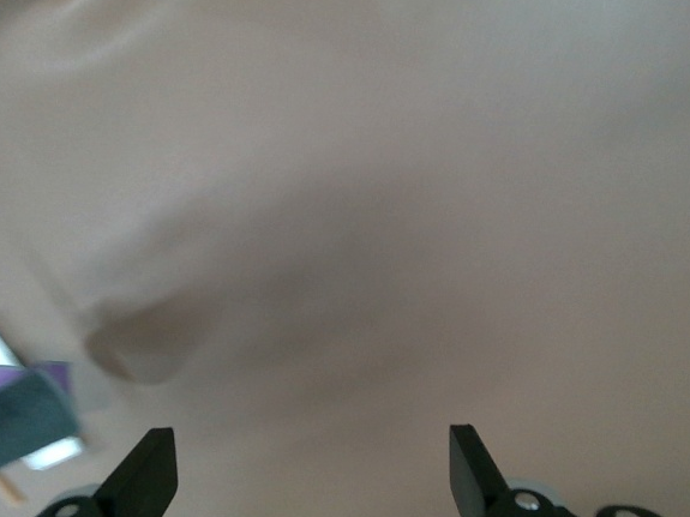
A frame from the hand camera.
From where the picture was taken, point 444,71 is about 44 cm away.
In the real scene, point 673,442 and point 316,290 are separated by 42 cm, point to point.
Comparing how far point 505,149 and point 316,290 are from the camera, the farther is point 316,290.
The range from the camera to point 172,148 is 51 cm.
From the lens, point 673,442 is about 50 cm away.
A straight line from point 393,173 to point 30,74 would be 42 cm long.
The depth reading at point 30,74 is 52 cm.
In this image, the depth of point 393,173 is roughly 48 cm.
